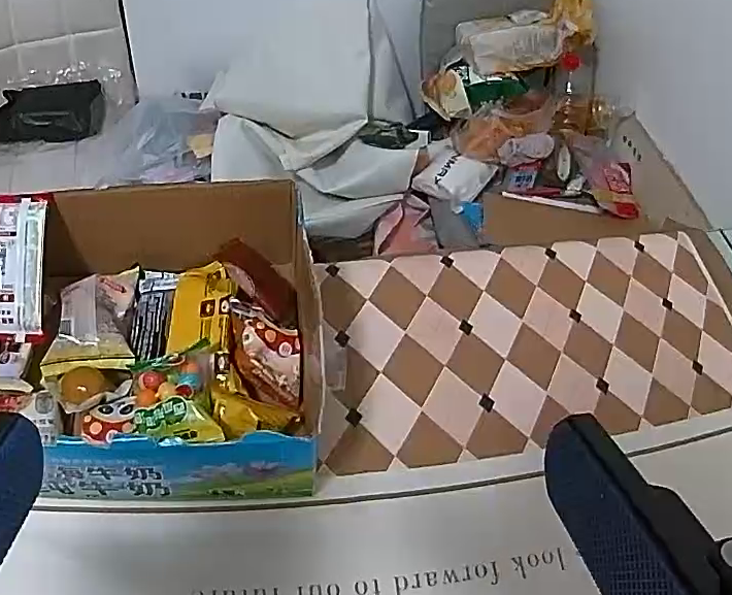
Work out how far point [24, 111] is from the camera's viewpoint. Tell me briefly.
It's about 122.9 centimetres away.

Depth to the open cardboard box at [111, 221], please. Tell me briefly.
56.8 centimetres or so.

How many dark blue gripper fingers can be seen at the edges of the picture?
Two

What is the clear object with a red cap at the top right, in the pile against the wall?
Bottle

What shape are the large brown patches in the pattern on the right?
The large brown patches are diamond-shaped.

